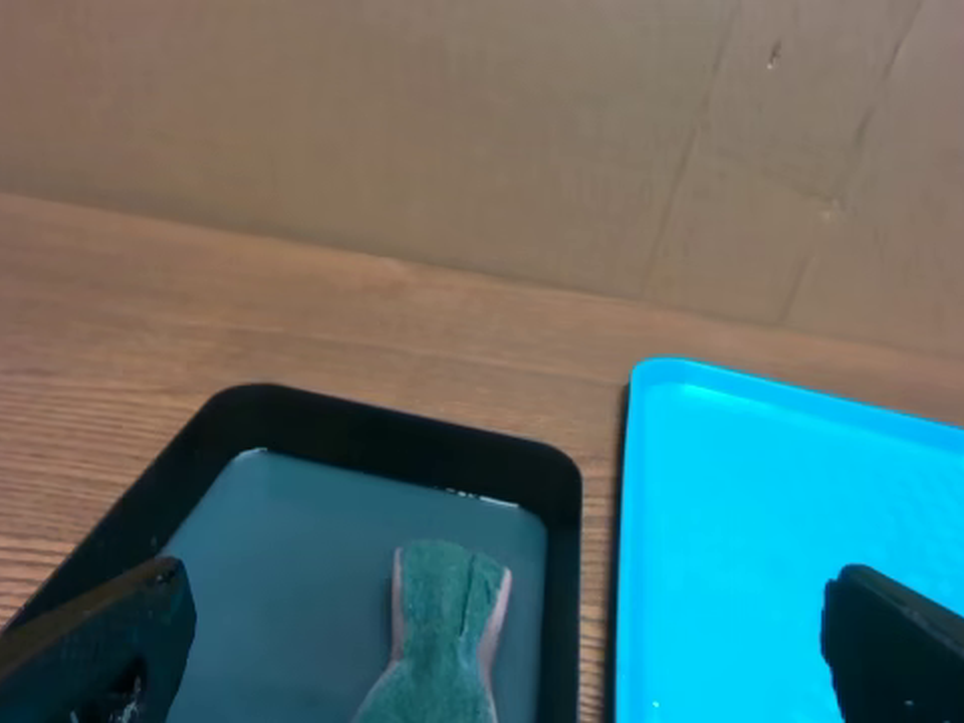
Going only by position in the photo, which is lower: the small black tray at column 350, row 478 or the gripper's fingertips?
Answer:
the gripper's fingertips
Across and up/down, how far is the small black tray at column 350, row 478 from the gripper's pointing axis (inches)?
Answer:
left by 3.3, down by 5.1
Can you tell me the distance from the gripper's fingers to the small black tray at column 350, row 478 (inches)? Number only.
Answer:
10.2
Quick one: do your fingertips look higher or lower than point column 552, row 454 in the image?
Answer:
lower
